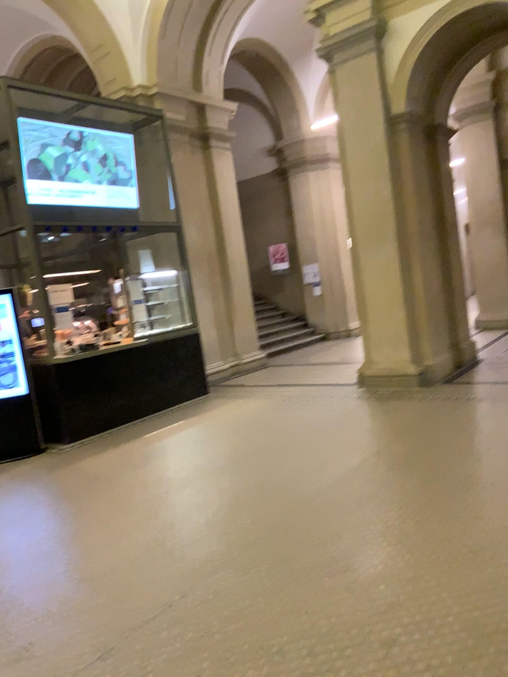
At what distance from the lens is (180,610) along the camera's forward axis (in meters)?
2.61

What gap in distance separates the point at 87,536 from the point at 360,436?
8.05 ft

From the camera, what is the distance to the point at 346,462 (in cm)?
436

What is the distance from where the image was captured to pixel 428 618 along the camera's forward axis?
7.52 ft

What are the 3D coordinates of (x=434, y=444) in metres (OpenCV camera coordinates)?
(1.44, 0.90, 4.45)

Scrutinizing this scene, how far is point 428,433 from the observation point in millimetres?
4723

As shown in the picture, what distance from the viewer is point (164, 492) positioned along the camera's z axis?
421cm

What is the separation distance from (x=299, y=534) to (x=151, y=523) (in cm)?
103

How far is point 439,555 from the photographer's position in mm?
2789

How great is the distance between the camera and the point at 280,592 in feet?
8.70

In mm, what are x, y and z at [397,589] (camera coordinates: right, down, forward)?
(650, 1168, 2537)

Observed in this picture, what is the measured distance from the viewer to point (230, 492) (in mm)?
4031

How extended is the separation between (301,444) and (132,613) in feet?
8.32

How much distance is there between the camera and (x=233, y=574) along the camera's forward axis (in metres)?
2.90

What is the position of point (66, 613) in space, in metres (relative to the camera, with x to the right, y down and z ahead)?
(-0.90, 1.37, 2.72)
